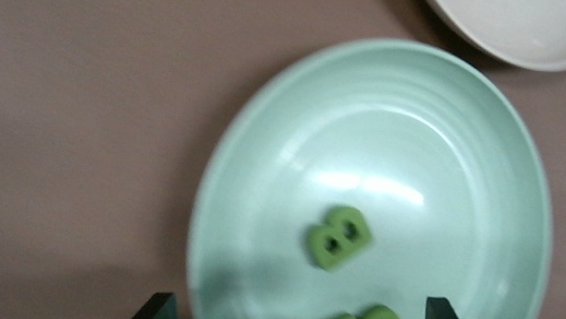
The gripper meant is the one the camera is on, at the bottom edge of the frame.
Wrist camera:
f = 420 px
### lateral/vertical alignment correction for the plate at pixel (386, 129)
41 mm to the right, 71 mm up.

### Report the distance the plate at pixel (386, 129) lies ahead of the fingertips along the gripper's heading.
67 mm.

